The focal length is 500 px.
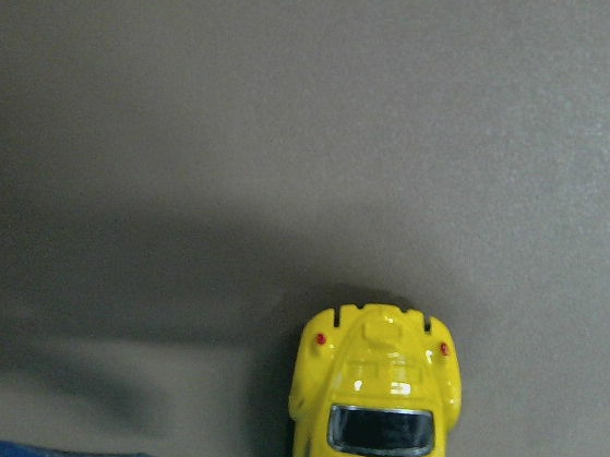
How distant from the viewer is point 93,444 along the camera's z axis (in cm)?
17.2

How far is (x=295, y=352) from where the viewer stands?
15.5 cm

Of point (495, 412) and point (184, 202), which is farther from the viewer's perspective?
point (495, 412)

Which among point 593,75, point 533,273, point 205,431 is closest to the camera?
point 593,75

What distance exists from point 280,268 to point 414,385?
0.157 feet

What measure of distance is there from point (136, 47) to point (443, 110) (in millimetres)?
77

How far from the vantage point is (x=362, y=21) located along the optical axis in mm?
119

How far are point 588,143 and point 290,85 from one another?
7.7cm

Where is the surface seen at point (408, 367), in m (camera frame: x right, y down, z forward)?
(0.026, 0.035, 0.125)

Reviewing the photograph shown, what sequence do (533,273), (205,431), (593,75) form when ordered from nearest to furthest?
1. (593,75)
2. (533,273)
3. (205,431)

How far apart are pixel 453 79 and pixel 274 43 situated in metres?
0.044

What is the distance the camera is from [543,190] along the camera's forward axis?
0.435 feet

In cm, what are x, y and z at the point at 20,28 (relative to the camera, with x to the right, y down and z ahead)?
(-6.9, -4.8, 12.3)

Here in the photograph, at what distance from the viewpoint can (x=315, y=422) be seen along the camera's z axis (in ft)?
0.412

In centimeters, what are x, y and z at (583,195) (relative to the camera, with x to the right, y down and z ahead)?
(7.4, -0.9, 13.3)

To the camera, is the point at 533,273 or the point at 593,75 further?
the point at 533,273

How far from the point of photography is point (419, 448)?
0.396ft

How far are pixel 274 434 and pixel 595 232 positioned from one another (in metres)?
0.116

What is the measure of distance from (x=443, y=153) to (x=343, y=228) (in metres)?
0.033

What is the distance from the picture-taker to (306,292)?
0.147 m

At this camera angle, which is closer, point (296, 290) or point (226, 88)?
point (226, 88)

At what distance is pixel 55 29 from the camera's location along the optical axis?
4.82 inches

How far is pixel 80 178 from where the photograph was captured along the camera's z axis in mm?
136
